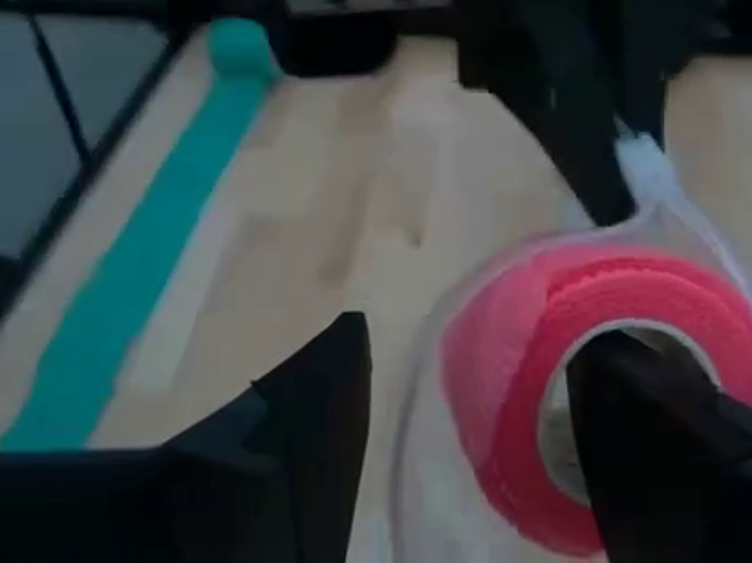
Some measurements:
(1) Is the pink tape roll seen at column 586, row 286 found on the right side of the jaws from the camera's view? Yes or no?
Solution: yes
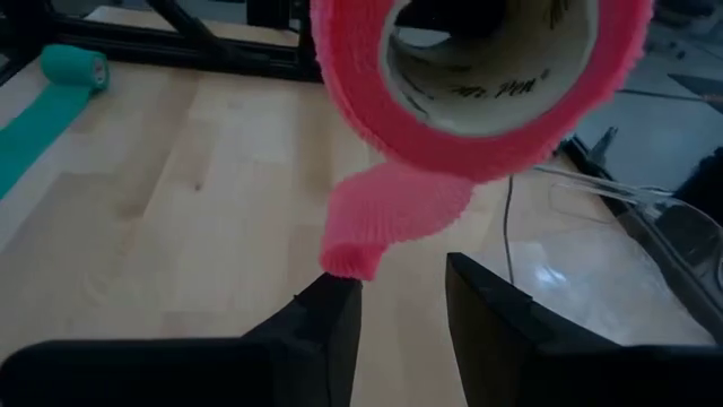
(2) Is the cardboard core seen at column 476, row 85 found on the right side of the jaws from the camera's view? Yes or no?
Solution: yes
